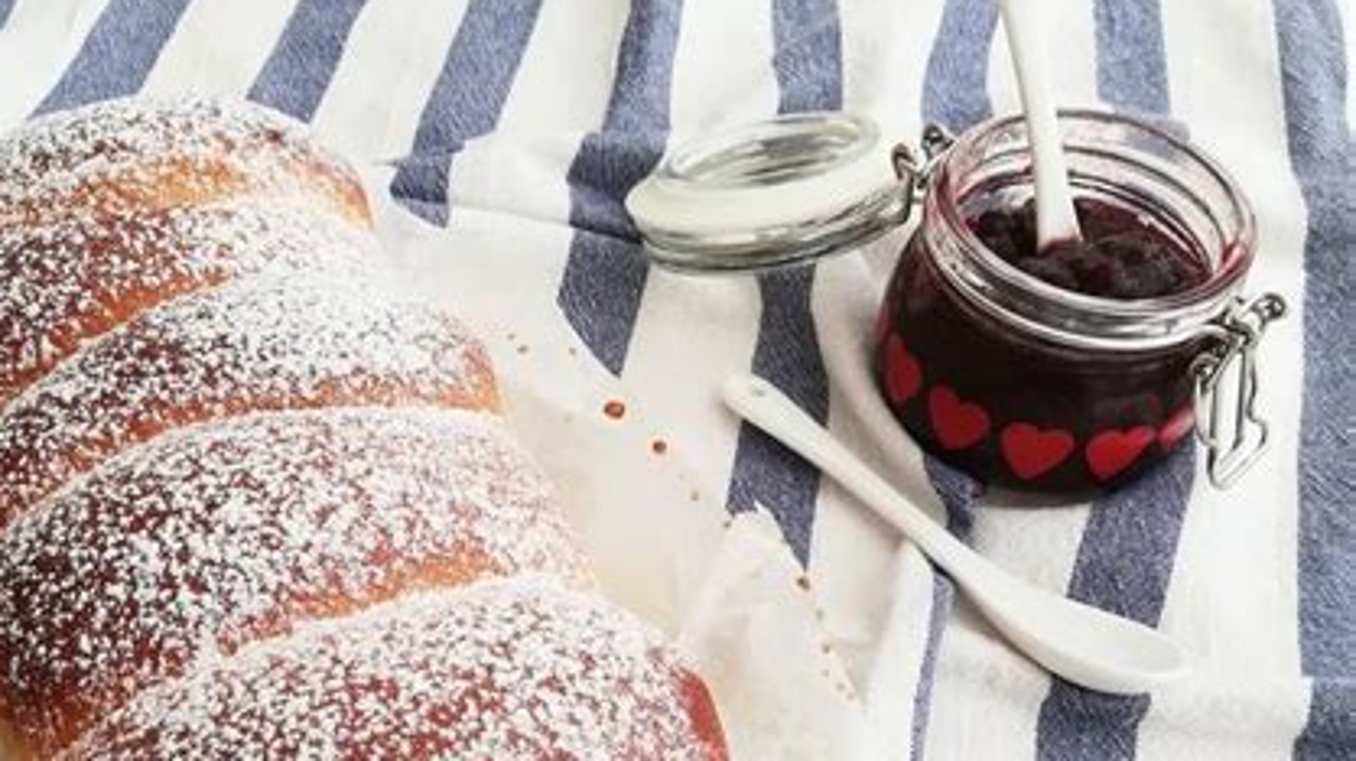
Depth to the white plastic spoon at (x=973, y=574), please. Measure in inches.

24.1 in

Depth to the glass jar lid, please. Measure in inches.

25.9 in

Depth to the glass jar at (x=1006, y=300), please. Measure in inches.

23.7 in

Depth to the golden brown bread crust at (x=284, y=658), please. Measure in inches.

19.7 in

